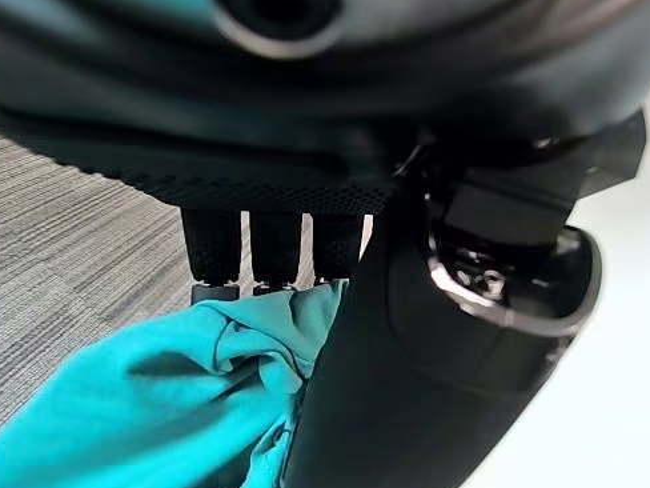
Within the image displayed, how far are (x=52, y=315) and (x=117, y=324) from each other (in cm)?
9.4

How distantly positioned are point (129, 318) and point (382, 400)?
690mm

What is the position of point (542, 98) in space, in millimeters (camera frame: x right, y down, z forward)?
(27, -18, 53)

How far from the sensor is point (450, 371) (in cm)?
5.8

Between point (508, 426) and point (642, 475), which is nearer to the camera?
point (508, 426)

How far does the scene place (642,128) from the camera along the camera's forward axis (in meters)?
0.064

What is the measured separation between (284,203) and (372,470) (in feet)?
0.198

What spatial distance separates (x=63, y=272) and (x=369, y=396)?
67.8 centimetres

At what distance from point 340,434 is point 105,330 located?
2.147 feet

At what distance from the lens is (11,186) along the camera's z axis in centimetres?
60.9

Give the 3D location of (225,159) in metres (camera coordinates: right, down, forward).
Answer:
(-0.015, -0.013, 0.064)

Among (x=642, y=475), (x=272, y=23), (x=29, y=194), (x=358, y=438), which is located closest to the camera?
(x=272, y=23)

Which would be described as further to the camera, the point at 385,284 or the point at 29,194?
the point at 29,194

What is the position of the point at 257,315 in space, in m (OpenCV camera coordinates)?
(-0.018, 0.019, 0.108)

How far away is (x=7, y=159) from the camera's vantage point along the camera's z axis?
2.051ft

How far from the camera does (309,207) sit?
0.101 meters

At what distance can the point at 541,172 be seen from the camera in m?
0.059

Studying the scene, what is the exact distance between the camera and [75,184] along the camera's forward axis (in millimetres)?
694

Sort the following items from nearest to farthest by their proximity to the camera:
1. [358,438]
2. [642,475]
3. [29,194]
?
[358,438], [642,475], [29,194]

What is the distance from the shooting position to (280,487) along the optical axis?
0.087m

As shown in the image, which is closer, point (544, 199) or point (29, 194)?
point (544, 199)

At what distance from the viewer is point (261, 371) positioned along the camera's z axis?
0.330ft
